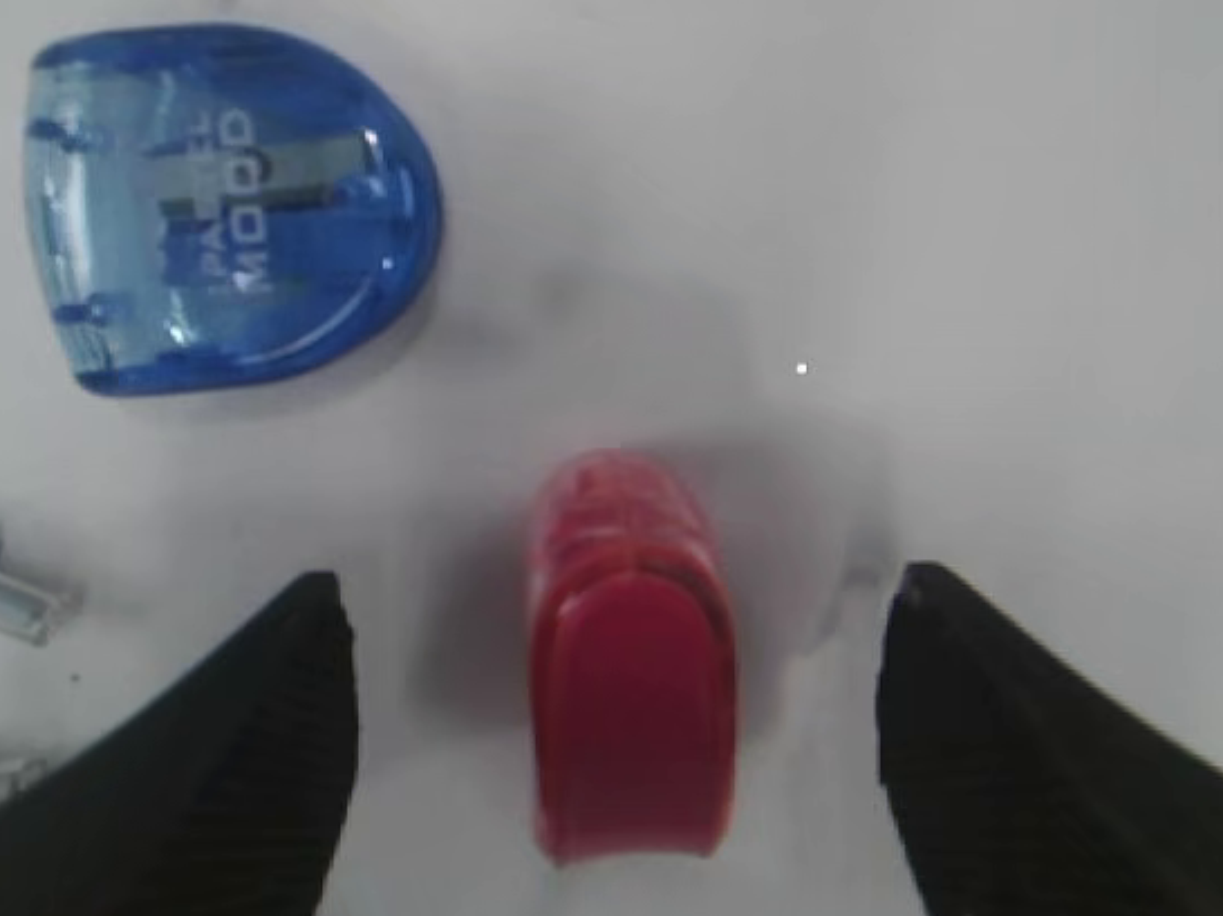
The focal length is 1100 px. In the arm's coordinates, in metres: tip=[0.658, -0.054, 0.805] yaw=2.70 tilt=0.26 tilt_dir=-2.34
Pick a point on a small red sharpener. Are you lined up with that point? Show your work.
Small red sharpener: at (626, 684)
Spot straight below the gripper: (614, 601)
Error right in the image ≈ 0.000 m
Error up in the image ≈ 0.001 m
Image right, in the arm's axes = (cos(yaw), sin(yaw)) = (cos(2.70), sin(2.70)) = (-0.904, 0.427)
Image up, in the arm's axes = (-sin(yaw), cos(yaw)) = (-0.427, -0.904)
Move = error right * image right + error up * image up = 0.000 * (-0.904, 0.427) + 0.001 * (-0.427, -0.904) = (0.000, -0.001) m
Target = tip + move = (0.658, -0.054) + (0.000, -0.001) = (0.658, -0.055) m
Length of the move = sqrt(0.000^2 + (-0.001)^2) = 0.001 m
Lined up (within 0.02 m)? 0.001 < 0.02, so yes
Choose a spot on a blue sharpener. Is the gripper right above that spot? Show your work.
Blue sharpener: at (229, 211)
Spot straight below the gripper: (614, 601)
Error right in the image ≈ -0.038 m
Error up in the image ≈ 0.043 m
Image right, in the arm's axes = (cos(yaw), sin(yaw)) = (cos(2.70), sin(2.70)) = (-0.904, 0.427)
Image up, in the arm's axes = (-sin(yaw), cos(yaw)) = (-0.427, -0.904)
Move = error right * image right + error up * image up = -0.038 * (-0.904, 0.427) + 0.043 * (-0.427, -0.904) = (0.016, -0.055) m
Target = tip + move = (0.658, -0.054) + (0.016, -0.055) = (0.674, -0.109) m
Length of the move = sqrt(0.016^2 + (-0.055)^2) = 0.057 m
Lined up (within 0.02 m)? 0.057 >= 0.02, so no
